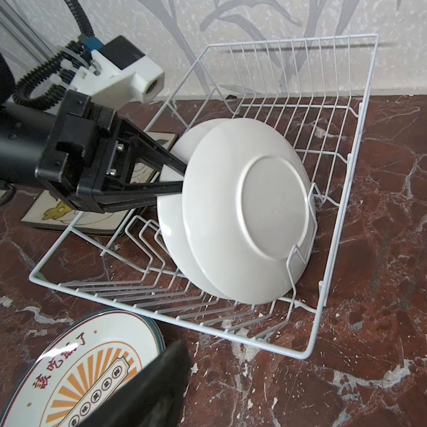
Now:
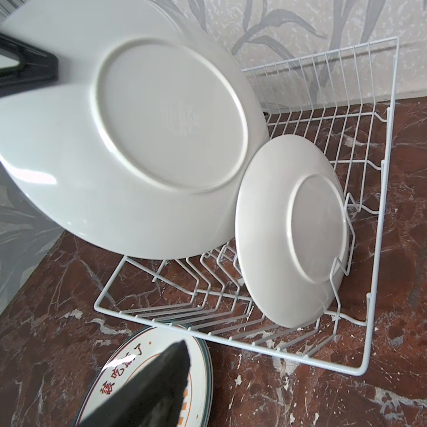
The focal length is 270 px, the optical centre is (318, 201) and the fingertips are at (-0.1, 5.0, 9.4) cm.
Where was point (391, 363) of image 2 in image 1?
[350, 347]
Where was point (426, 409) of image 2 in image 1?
[381, 389]
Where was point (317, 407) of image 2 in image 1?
[275, 391]
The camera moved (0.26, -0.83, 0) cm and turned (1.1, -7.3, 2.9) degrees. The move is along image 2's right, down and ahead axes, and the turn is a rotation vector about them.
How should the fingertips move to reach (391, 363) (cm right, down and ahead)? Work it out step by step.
Same point in image 1: (350, 347)
Lens distortion: small
With the camera's turn undone = (350, 347) rotated by (-1.1, 7.3, -2.9) degrees = (394, 355)
Disparity in y = 355 - 363 = -8 px, too small to triangulate
Estimated depth ~ 30.1 cm
Right of the camera ~ 8.2 cm
Down from the camera ~ 17.0 cm
From the fingertips = (right, down, depth) - fingertips = (8.2, 17.0, 30.1) - (-0.1, 5.0, 9.4) = (8.3, 12.0, 20.7) cm
Between the fingers? no
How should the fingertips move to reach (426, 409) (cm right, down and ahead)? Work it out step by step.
Same point in image 1: (381, 389)
Lens distortion: small
With the camera's turn undone = (381, 389) rotated by (-1.1, 7.3, -2.9) degrees = (430, 400)
Disparity in y = 400 - 409 = -9 px, too small to triangulate
Estimated depth ~ 27.1 cm
Right of the camera ~ 11.0 cm
Down from the camera ~ 19.6 cm
From the fingertips = (right, down, depth) - fingertips = (11.0, 19.6, 27.1) - (-0.1, 5.0, 9.4) = (11.1, 14.6, 17.7) cm
Between the fingers? no
